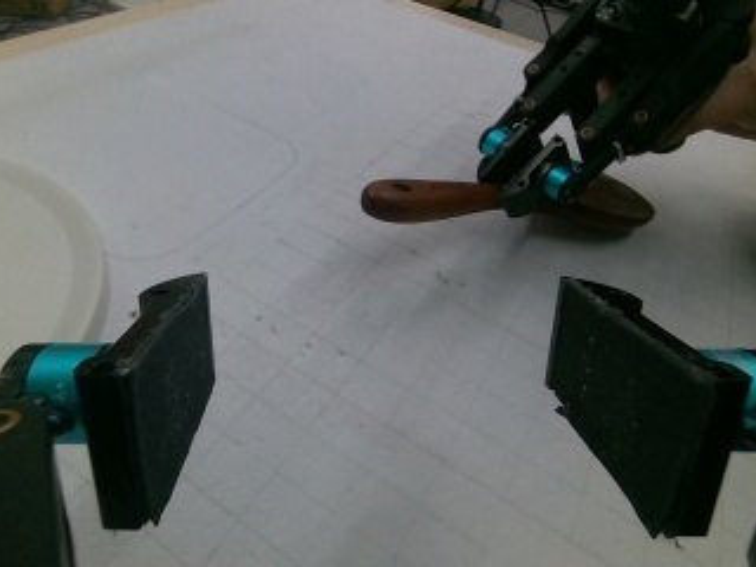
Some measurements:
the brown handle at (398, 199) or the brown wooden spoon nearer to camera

the brown handle

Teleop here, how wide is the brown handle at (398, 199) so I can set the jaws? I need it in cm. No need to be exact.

2 cm

